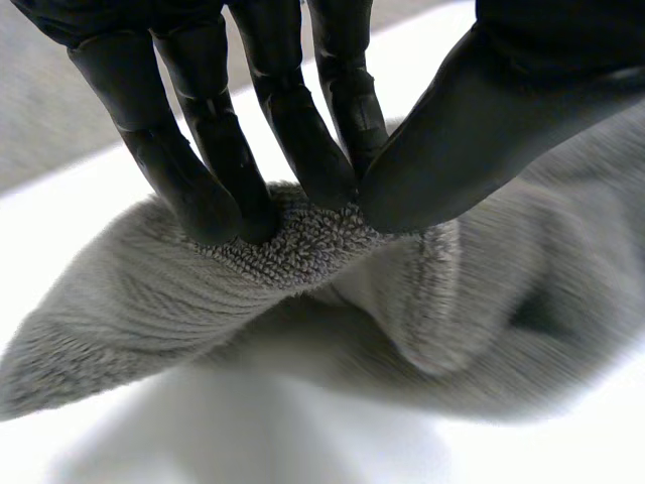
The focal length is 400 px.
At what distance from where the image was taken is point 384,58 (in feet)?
2.067

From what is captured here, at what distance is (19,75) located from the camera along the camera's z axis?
534mm

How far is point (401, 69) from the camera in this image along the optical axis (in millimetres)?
563

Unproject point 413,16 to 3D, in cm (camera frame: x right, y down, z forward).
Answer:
(20.1, -50.9, 87.3)

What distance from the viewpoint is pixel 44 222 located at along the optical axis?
1.430 ft

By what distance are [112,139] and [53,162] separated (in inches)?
3.56

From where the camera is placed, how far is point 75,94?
57.7 centimetres

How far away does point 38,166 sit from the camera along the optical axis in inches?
23.06

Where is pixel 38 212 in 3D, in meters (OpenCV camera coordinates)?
(-0.340, -0.040, 0.468)

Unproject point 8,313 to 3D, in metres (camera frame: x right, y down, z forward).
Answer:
(-0.245, 0.053, 0.304)

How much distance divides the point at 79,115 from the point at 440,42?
0.572 meters

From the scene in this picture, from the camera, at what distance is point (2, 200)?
54.9 cm

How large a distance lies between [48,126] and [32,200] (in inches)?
5.15

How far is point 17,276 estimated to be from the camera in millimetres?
348

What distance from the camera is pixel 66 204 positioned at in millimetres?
467

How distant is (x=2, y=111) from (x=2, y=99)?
16 millimetres

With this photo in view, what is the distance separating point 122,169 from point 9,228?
14.1cm

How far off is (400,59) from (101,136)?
1.580 ft
